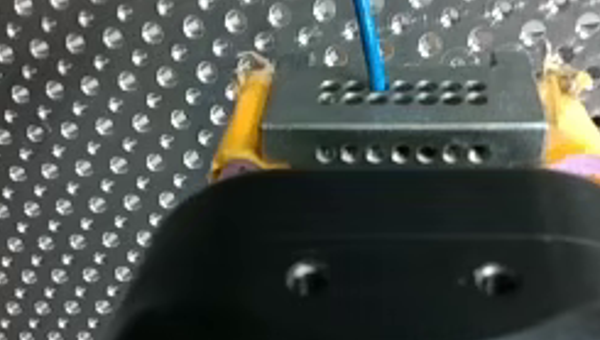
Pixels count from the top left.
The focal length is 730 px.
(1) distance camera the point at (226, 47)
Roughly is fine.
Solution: around 0.32 m
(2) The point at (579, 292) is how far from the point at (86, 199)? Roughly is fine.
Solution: around 0.34 m
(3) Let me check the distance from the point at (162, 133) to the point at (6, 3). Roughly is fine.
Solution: around 0.09 m
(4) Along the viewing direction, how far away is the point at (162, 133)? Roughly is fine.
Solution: around 0.35 m
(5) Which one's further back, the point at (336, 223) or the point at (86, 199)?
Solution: the point at (86, 199)
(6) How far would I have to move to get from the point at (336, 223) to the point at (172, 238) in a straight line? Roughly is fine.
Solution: around 0.02 m
